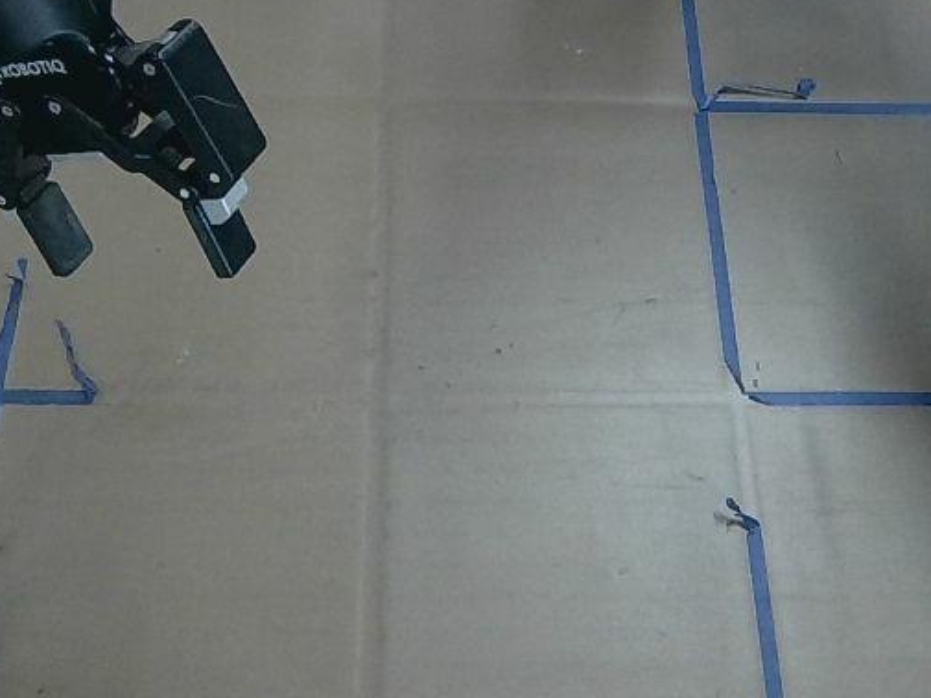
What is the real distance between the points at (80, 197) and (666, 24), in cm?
46.7
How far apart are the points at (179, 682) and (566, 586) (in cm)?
23.9
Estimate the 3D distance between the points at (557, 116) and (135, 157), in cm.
52.5
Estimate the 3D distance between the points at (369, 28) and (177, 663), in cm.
48.3
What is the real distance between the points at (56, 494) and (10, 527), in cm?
3.3
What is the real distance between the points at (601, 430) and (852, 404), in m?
0.173
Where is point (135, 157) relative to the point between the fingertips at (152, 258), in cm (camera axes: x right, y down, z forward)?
1.0, -4.1, -6.2
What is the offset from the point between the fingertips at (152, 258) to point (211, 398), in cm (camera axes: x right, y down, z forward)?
-3.7, 10.4, 29.6
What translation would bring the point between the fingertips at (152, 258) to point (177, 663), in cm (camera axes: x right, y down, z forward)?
-4.0, 25.0, 21.6
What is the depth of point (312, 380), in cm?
85.9
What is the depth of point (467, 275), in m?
0.900
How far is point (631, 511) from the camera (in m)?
0.826
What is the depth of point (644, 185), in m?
0.948
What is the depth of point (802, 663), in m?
0.781
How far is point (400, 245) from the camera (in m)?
0.911
